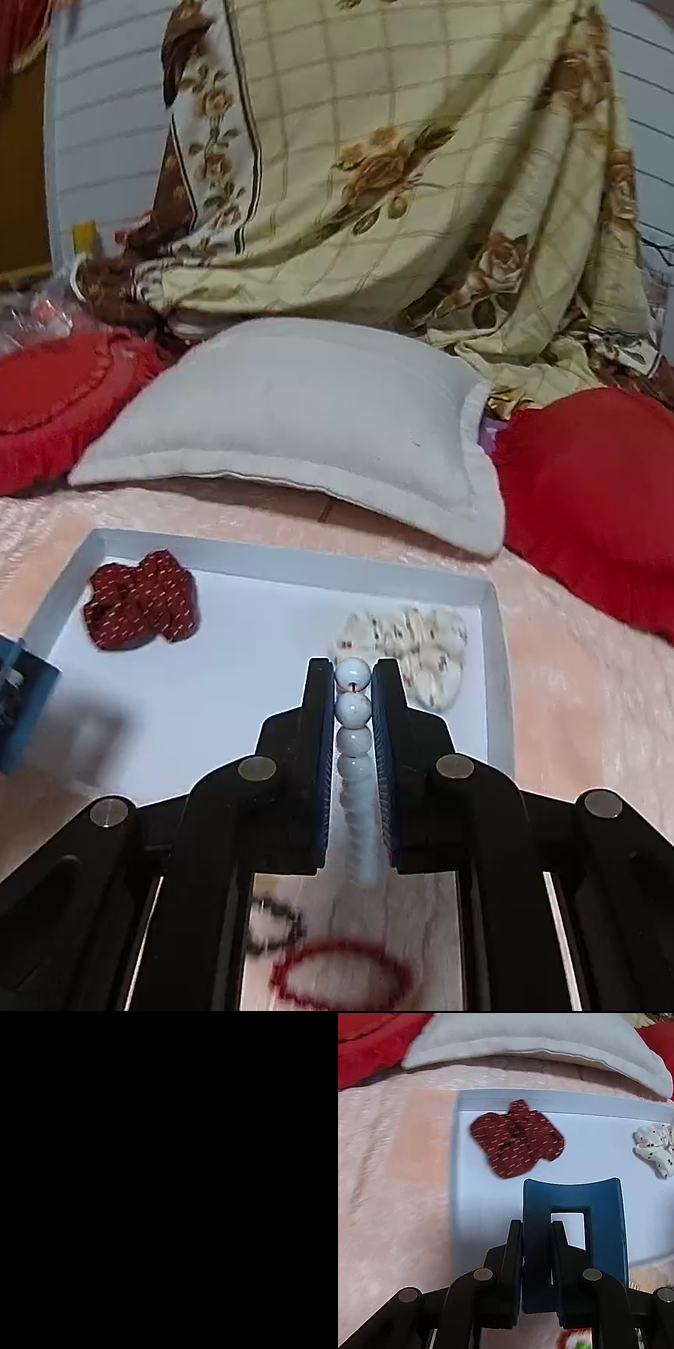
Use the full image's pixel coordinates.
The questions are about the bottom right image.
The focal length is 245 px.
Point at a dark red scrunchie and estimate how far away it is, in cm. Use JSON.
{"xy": [516, 1138], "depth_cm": 23.6}
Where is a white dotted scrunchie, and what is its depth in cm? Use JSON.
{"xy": [667, 1148], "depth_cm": 28.2}
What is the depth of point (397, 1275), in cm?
16.8
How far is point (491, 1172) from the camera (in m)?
0.240
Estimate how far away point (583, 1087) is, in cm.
34.6
